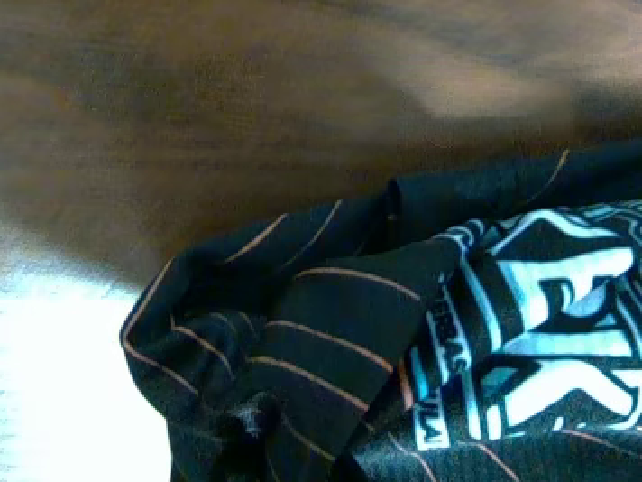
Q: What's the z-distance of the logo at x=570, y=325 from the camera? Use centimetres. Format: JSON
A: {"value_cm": 10.8}
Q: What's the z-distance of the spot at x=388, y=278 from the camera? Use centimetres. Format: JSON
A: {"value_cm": 9.0}
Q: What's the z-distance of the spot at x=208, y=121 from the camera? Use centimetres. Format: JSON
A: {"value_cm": 8.7}
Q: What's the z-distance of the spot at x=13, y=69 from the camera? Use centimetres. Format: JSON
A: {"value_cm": 7.7}
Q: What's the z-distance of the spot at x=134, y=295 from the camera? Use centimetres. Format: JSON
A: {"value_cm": 9.6}
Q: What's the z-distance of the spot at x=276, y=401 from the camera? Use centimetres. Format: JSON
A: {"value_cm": 8.4}
